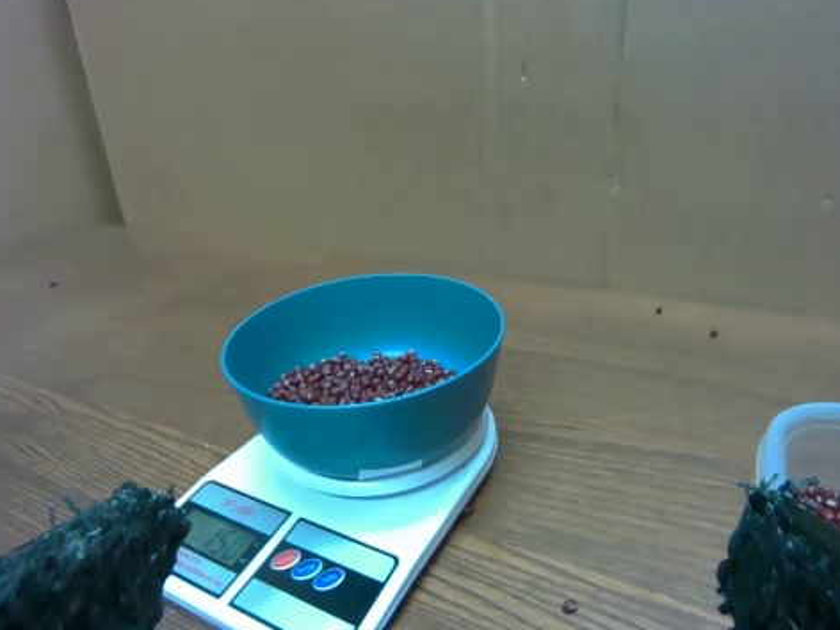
I need to move sideways to line up with the bright-blue bowl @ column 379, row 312, and the move is 2.4in to the left.
Measured along the approach axis, the fingertips are short of the display by 6.4in.
To point right at the white scale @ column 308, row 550, I need to shift 3.2in to the left and 6.8in down.
The lateral and vertical move bringing the gripper in line with the display is 5.3in to the left and 7.0in down.
